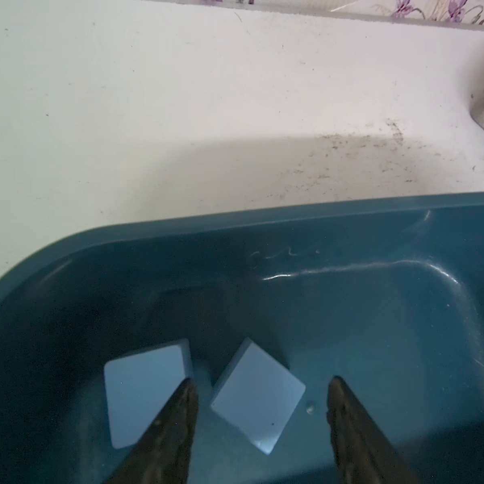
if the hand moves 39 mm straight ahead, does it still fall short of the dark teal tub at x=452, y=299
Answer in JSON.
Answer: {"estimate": true}
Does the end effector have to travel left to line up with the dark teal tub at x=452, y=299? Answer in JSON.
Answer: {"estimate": false}
